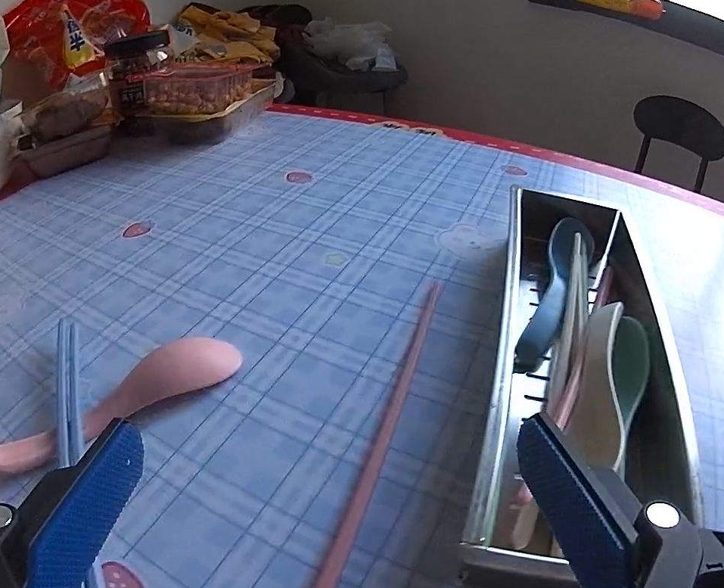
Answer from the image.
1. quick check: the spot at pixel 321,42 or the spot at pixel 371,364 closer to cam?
The spot at pixel 371,364
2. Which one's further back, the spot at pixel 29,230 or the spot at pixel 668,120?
The spot at pixel 668,120
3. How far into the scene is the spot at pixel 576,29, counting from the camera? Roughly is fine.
95cm
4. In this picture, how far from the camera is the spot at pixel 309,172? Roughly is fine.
45cm
